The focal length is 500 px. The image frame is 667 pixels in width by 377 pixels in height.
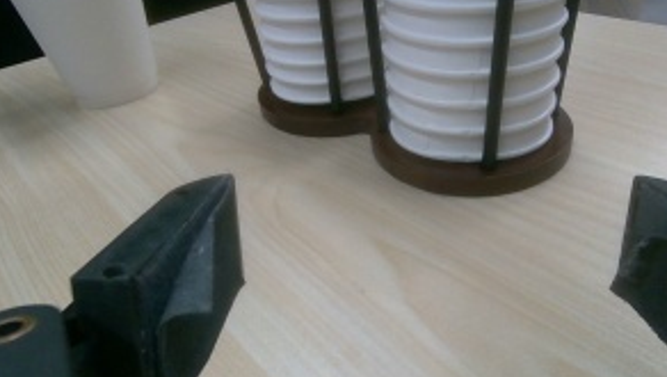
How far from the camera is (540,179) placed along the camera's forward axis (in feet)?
0.740

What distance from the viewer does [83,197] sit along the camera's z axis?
0.900 feet

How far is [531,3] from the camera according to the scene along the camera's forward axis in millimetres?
185

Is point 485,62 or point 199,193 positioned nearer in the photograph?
point 199,193

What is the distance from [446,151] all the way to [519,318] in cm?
8.7

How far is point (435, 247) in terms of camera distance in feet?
0.665

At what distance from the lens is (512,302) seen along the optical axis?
6.85 inches

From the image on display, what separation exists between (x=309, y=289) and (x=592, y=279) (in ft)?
0.349

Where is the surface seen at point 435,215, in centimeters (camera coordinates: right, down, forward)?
(4.5, 1.2, 21.9)

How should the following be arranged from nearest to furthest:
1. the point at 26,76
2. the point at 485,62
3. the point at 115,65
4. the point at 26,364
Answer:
1. the point at 26,364
2. the point at 485,62
3. the point at 115,65
4. the point at 26,76

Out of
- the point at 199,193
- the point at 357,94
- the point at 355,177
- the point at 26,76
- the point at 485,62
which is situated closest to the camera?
the point at 199,193

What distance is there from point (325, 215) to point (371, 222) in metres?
0.022

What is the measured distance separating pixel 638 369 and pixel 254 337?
0.126 meters

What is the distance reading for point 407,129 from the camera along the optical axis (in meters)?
0.238

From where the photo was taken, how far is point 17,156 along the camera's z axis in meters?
0.325

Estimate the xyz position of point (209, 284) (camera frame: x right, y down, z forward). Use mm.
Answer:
(-20, 15, 82)

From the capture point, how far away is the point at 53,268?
9.06 inches

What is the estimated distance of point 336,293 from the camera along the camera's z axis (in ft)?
0.629

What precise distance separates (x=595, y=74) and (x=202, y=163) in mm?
257

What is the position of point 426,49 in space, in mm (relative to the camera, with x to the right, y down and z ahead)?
(40, -60, 207)

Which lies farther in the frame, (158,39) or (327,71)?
(158,39)

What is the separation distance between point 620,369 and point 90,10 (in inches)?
13.66
